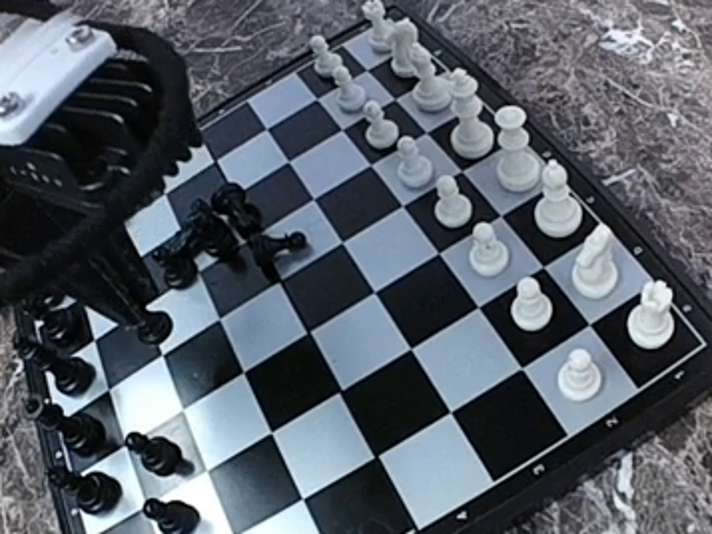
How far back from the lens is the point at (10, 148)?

14.5 cm.

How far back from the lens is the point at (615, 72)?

33.7 cm.

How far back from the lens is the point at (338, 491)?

24.5 cm.

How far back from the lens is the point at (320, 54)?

36.1 cm.

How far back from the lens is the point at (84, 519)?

26.7 cm.

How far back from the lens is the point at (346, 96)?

34.6 cm.

